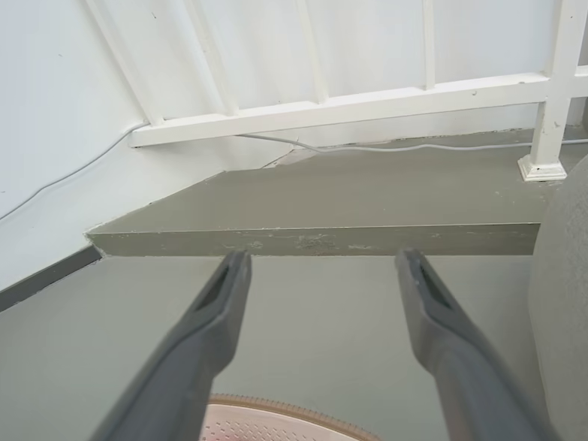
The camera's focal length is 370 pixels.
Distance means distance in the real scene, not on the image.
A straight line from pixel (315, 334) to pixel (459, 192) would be 376 mm long.
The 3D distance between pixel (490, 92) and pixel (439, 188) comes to 192 mm.
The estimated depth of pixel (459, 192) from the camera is 681 mm.
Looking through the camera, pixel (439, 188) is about 707 mm away.
